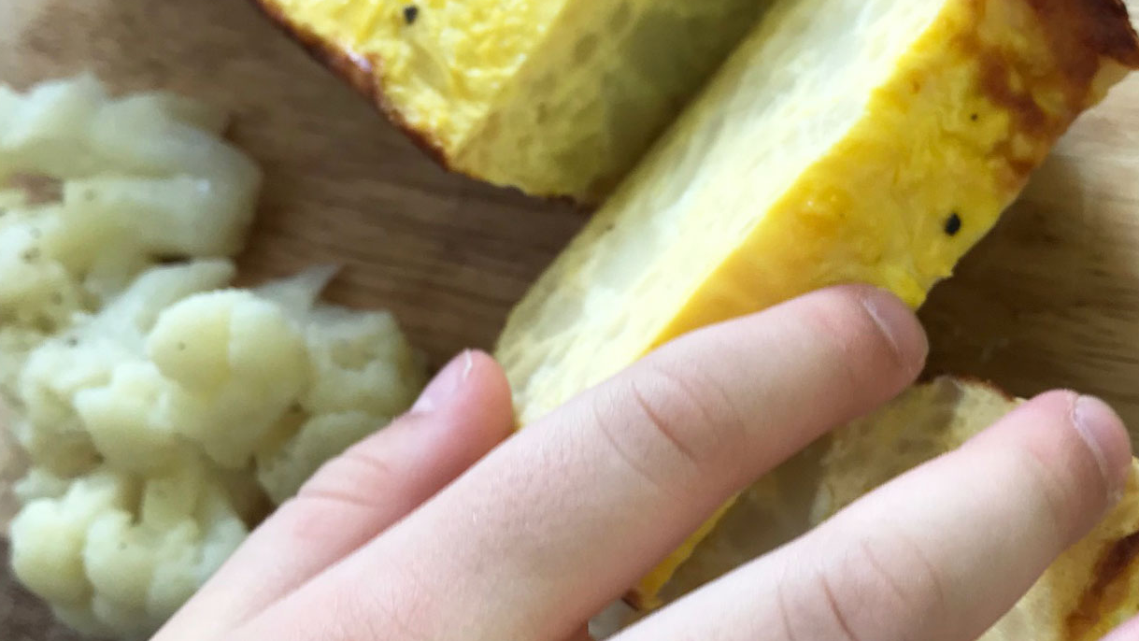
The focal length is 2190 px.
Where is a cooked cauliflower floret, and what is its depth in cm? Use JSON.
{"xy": [123, 546], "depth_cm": 23.0}
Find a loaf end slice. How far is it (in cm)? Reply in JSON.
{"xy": [835, 140], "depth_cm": 19.3}
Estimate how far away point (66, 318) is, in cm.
24.6
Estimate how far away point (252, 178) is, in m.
0.253
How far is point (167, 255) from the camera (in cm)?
25.2
